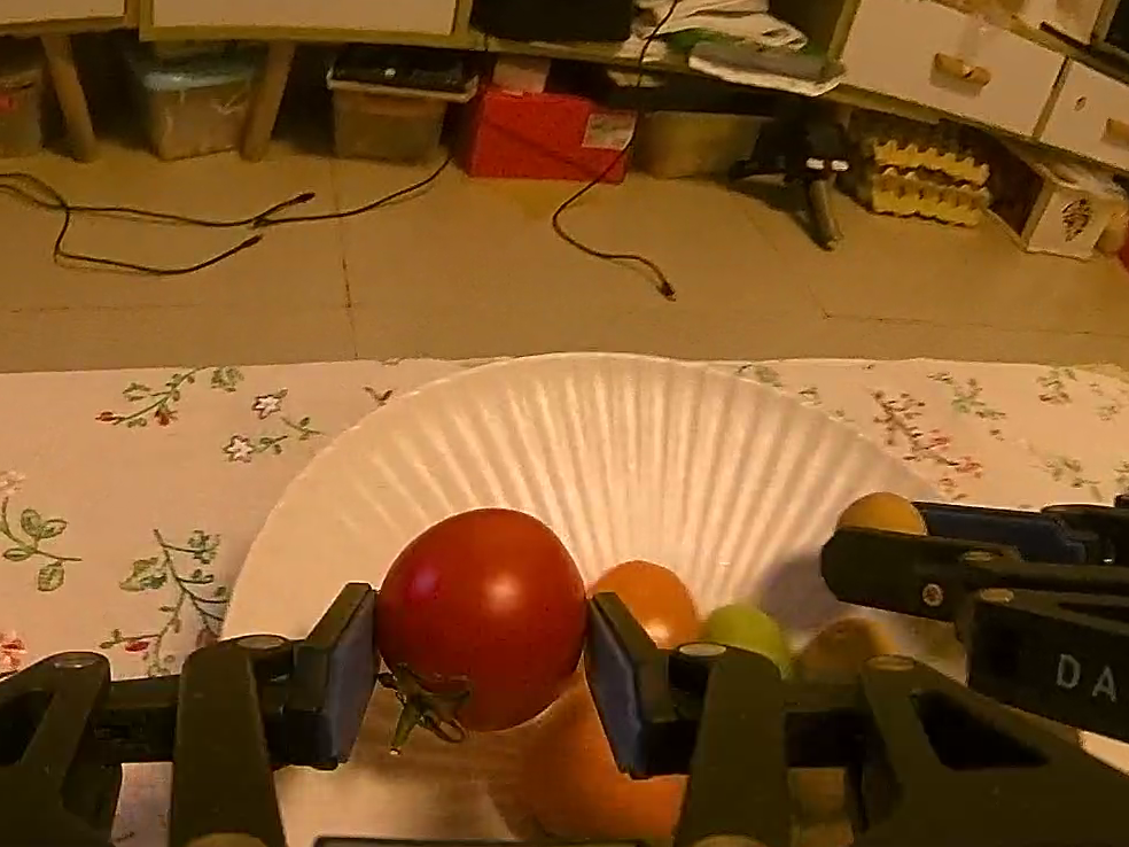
the red tomato @ (483, 597) - width:
3 centimetres
distant one of the white plate @ (707, 473), the orange tomato @ (573, 783):
The white plate
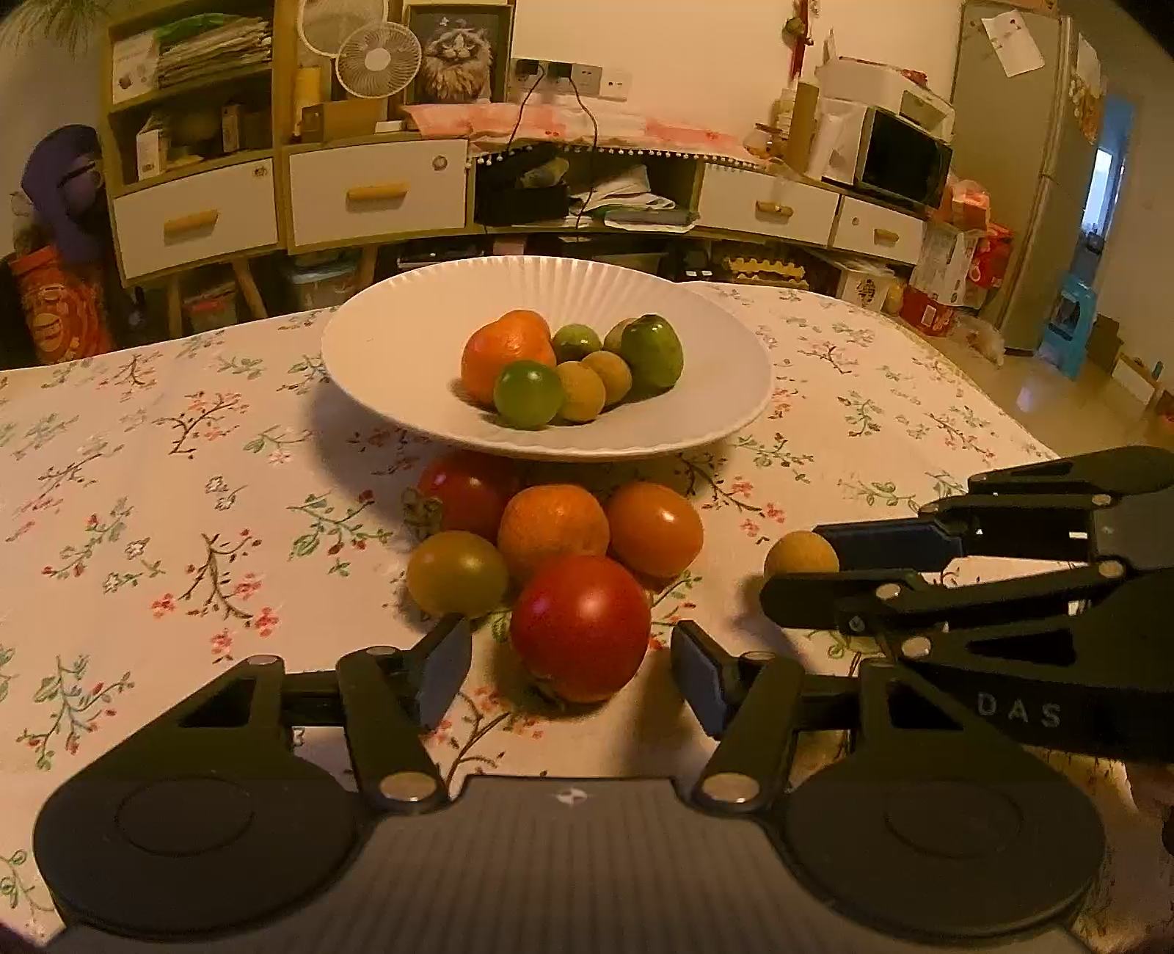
distant one of the yellow-green tomato @ (458, 571), the white plate @ (393, 346):
The white plate
